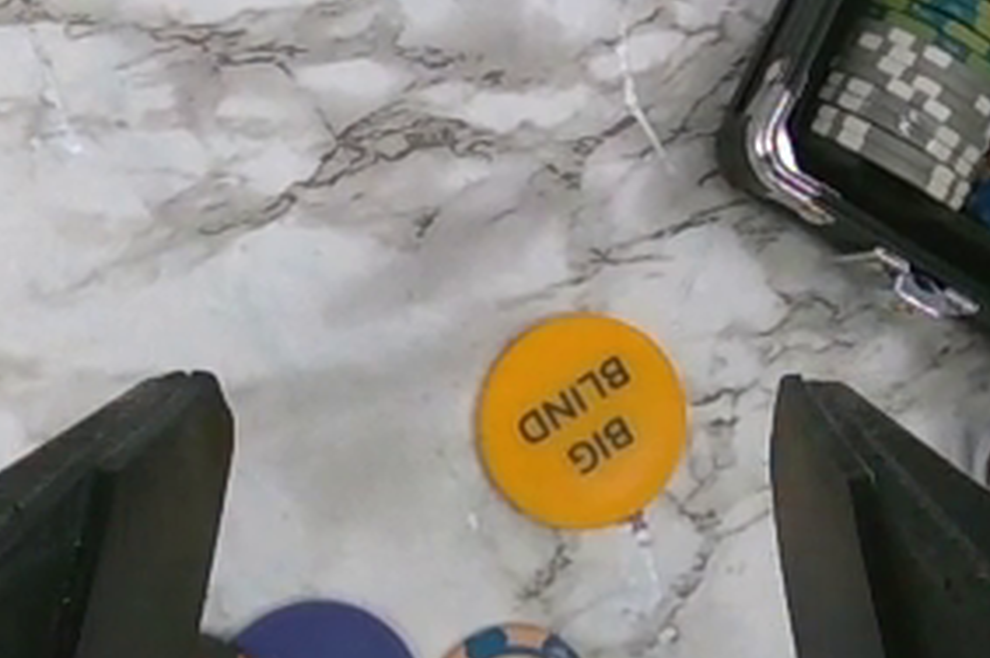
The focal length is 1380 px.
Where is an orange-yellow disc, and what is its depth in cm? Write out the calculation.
Location: (582, 411)
Opposite edges: (580, 316), (580, 526)
Apparent size = 526 - 316 = 210 px
Actual size ≈ 4.8 cm
Depth = focal length · actual size / apparent size = 1380 · 4.8 / 210 = 31.5 cm
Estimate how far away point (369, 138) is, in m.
0.303
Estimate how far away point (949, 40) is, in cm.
29.1
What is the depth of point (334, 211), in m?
0.301
